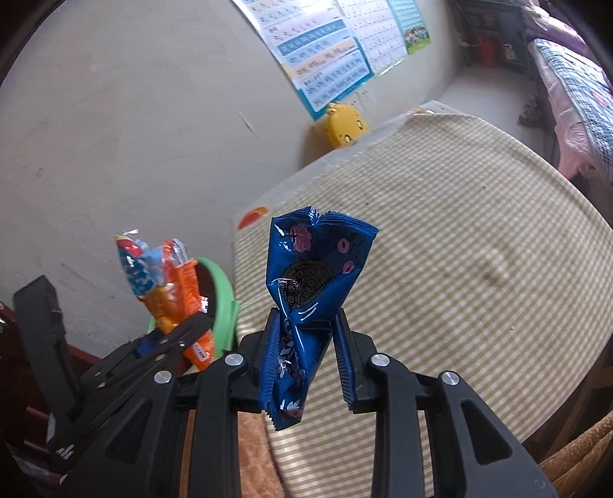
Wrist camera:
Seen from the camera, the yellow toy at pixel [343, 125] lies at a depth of 651 millimeters.
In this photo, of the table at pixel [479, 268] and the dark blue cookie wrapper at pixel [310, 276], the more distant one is the table.
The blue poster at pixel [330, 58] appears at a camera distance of 576 millimeters.
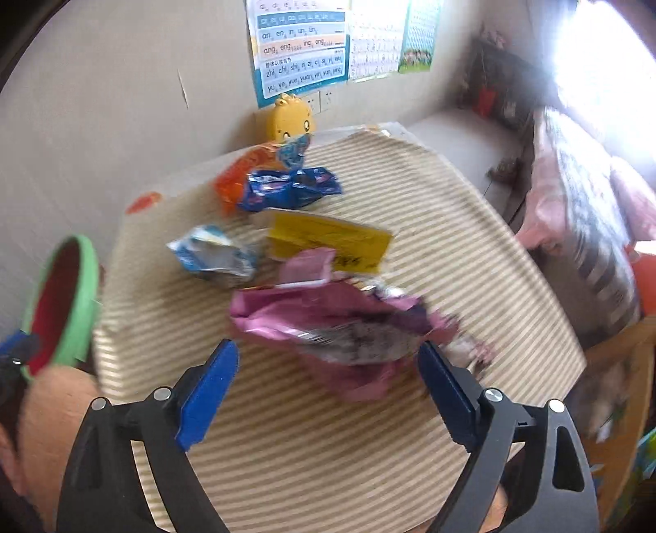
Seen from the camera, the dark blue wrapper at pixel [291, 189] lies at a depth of 270 millimeters.
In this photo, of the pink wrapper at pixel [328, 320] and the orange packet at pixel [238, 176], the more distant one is the orange packet.
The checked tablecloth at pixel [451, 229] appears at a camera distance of 286 millimeters.
